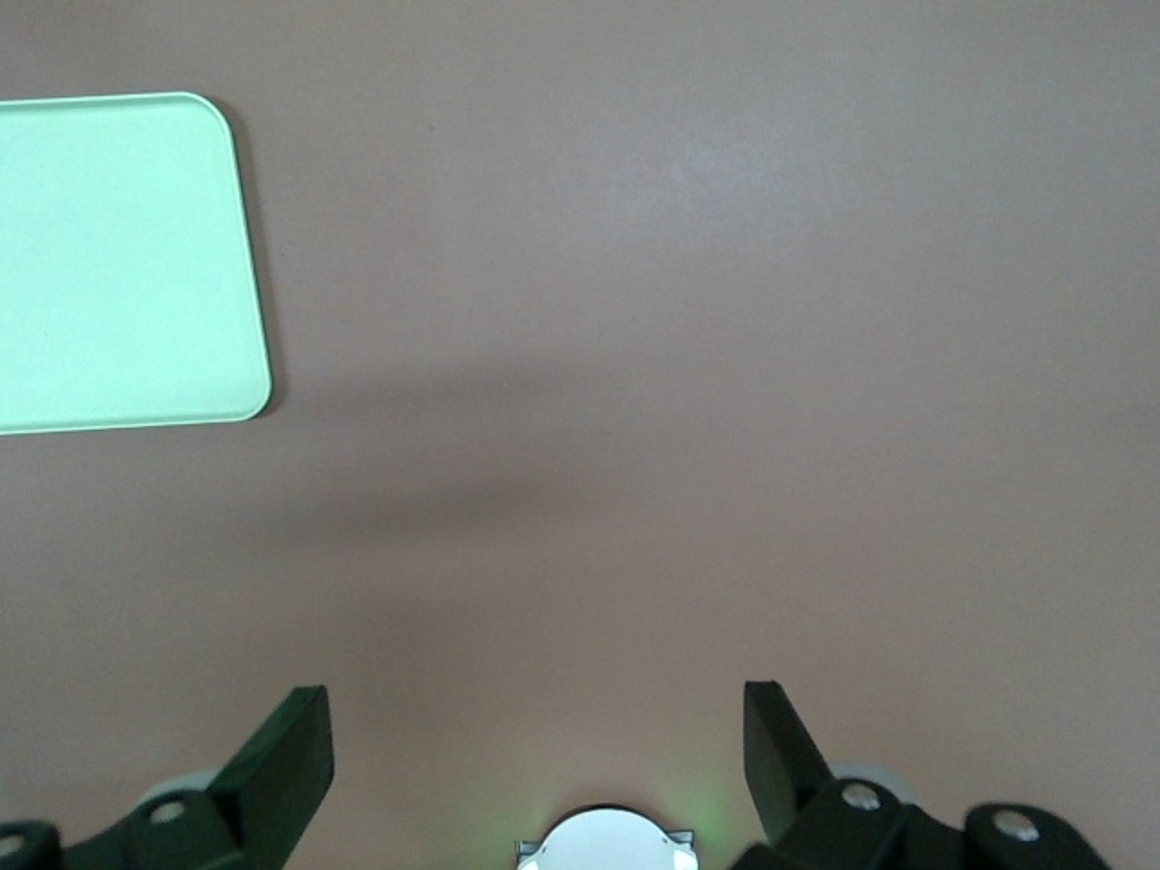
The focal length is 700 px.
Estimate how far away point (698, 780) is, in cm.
70.7
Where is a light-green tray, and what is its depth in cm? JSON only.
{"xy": [131, 318], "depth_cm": 59.4}
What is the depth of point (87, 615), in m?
0.663
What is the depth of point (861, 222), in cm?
58.1
